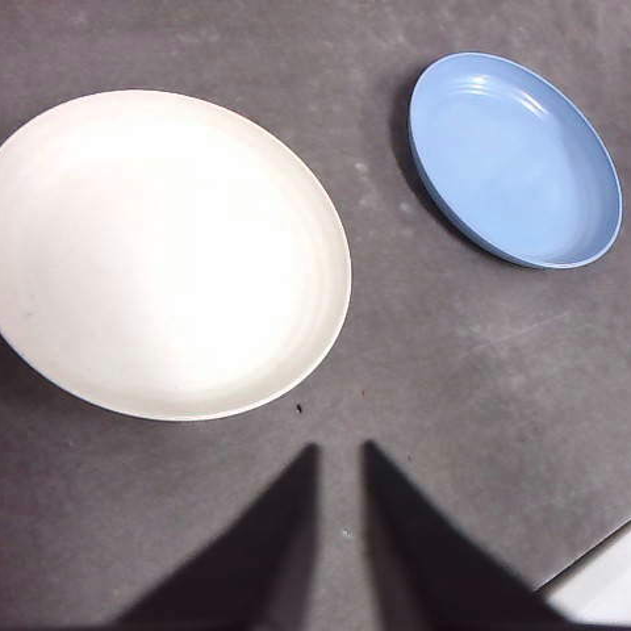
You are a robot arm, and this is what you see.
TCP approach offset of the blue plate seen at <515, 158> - 40.9 cm.
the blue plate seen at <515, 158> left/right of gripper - Right.
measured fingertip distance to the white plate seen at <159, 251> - 25.5 cm.
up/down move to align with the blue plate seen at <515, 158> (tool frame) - Up 2.0 cm.
